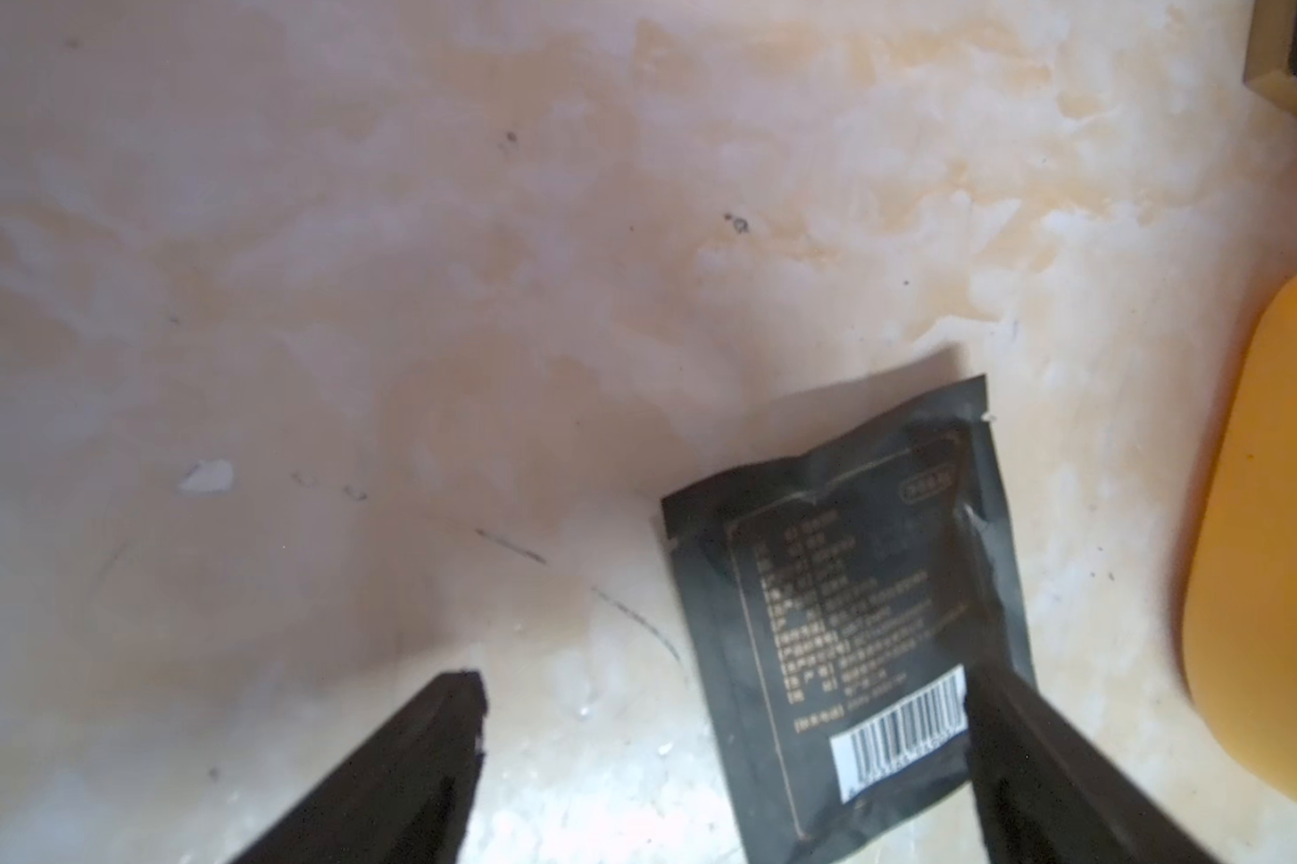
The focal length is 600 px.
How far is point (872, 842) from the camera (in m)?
0.139
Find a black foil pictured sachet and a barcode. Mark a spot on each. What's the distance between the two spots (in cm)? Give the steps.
Black foil pictured sachet: pixel (840, 552), depth ~ 12.7 cm
Barcode: pixel (923, 719), depth ~ 13.6 cm
Difference across the image ~ 4.3 cm
Depth difference = 13.6 - 12.7 = 0.9 cm
Straight-line distance = sqrt(difference across the image**2 + depth difference**2) = sqrt(4.3**2 + 0.9**2) = 4.4 cm
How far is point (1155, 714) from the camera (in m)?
0.169
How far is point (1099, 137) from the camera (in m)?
0.156
